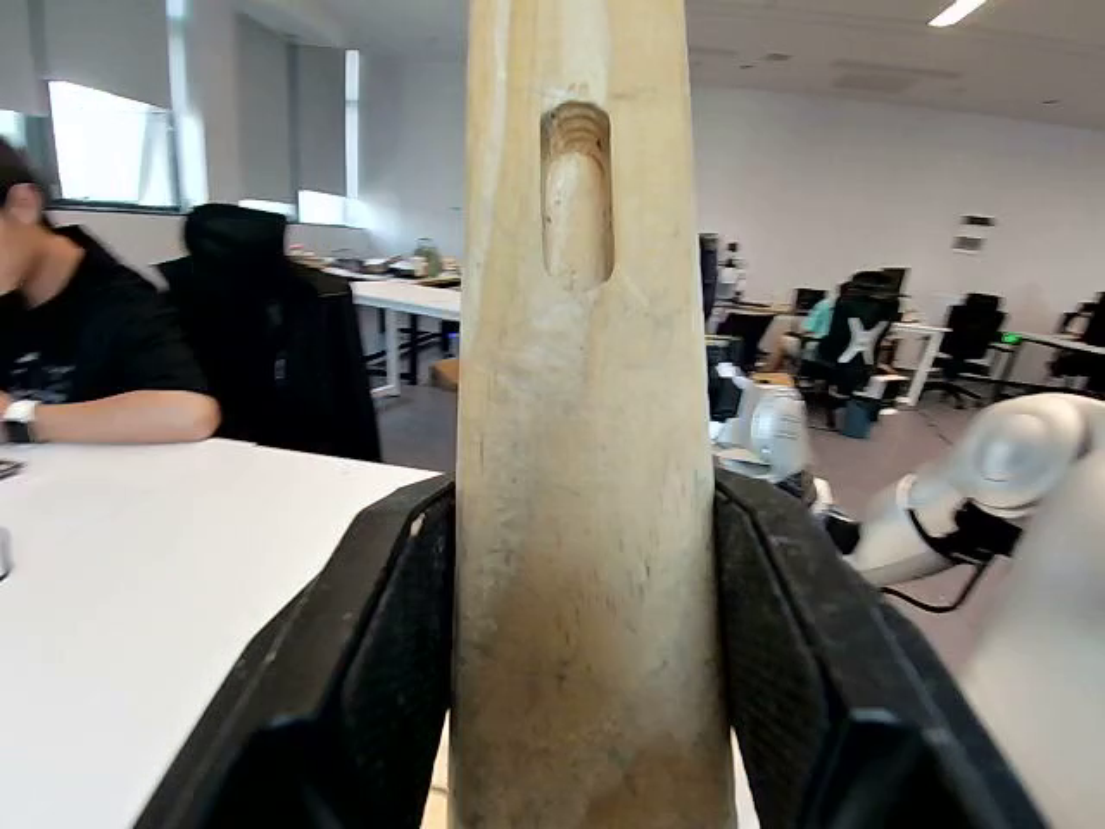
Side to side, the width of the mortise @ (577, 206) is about 11 mm.
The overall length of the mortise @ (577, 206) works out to 30 mm.
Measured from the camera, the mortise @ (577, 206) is 86 mm away.
